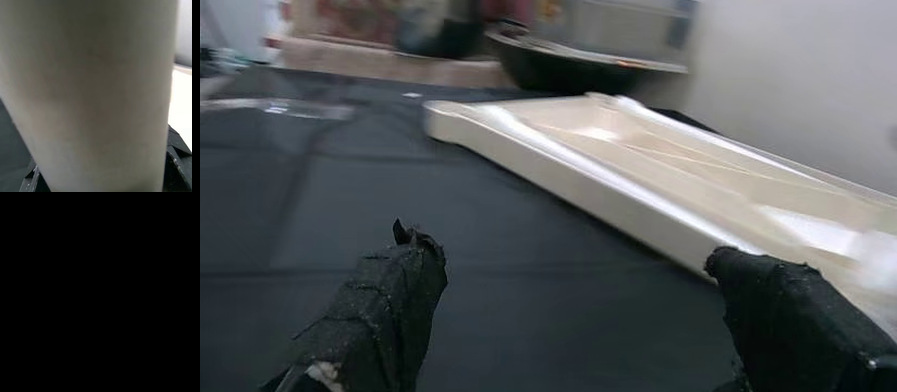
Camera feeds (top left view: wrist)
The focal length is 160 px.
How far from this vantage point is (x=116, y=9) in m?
0.039

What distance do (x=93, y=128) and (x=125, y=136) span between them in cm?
1.1

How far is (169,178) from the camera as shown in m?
0.066

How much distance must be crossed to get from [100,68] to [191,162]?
0.052 m

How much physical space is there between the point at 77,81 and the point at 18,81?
0.057 feet

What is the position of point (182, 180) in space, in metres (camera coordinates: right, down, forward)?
(0.031, 0.030, 0.060)

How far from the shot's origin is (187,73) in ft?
0.917

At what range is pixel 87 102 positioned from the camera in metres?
0.046

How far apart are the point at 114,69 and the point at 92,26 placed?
0.012 metres

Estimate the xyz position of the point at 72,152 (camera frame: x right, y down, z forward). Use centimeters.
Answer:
(-0.8, 1.9, 5.4)

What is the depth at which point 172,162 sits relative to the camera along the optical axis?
0.212ft

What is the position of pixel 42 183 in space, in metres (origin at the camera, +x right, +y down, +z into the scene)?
(-0.021, 0.035, 0.064)

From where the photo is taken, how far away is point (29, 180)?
64 mm

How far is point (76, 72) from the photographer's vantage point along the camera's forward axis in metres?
0.042

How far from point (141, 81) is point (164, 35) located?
0.048 ft

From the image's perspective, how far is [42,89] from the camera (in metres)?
0.044

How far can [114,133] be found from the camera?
0.052 metres
